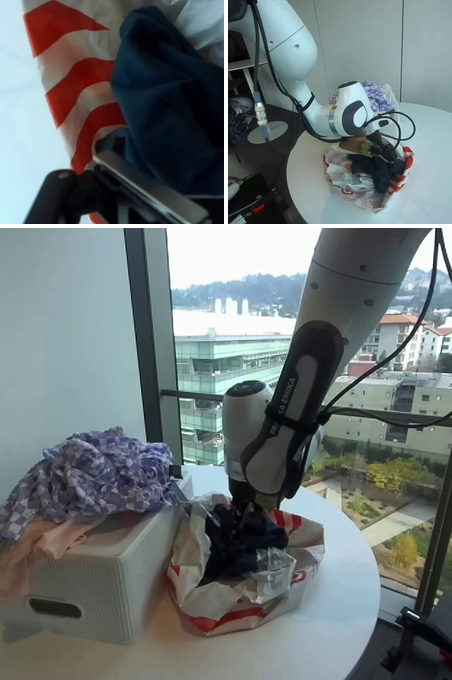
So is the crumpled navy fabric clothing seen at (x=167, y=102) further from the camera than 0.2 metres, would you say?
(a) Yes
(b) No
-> b
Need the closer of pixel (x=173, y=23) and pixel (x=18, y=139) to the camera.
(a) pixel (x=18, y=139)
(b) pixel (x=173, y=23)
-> b
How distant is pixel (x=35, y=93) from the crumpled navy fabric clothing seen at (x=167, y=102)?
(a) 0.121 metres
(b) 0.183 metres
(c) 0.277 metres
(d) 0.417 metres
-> b
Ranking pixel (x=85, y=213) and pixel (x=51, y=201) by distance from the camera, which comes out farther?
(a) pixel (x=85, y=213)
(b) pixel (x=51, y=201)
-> a
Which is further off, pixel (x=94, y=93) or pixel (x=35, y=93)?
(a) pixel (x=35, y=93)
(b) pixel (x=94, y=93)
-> a
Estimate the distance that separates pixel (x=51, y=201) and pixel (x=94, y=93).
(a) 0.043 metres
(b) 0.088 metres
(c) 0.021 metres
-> b
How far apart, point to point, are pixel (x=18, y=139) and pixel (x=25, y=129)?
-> 0.025 metres
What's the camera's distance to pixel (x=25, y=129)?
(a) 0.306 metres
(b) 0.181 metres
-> a
